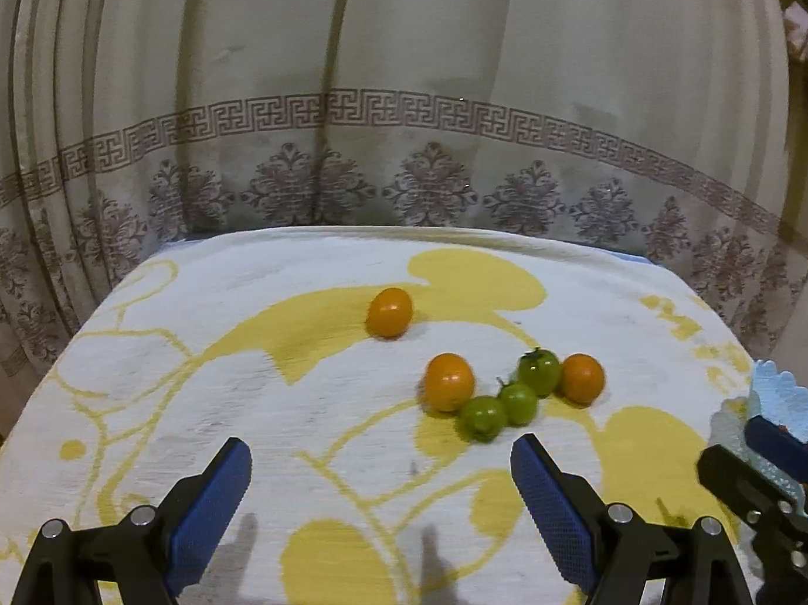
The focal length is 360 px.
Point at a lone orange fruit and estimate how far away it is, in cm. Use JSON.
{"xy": [389, 312], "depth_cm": 28.3}
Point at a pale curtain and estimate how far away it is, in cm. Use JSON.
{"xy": [385, 130], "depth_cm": 40.9}
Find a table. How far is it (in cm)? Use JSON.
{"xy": [268, 423], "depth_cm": 21.8}
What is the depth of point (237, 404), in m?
0.226
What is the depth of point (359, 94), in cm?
36.4
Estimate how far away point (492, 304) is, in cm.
33.9
